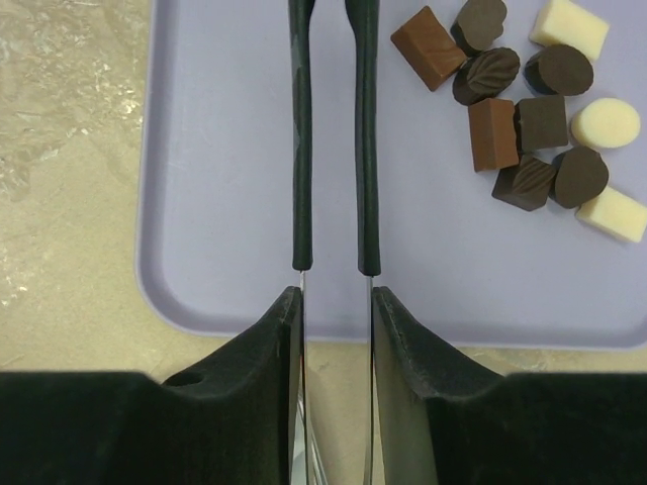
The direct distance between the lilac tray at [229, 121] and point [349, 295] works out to 10.7 cm.
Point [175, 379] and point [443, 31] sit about 20.8 cm from each other.
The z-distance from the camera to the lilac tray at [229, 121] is 21.9 cm.
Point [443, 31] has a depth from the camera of 21.6 cm.
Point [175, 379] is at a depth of 7.6 cm.
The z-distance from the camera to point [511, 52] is 22.2 cm.
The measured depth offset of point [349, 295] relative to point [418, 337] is 13.8 cm.
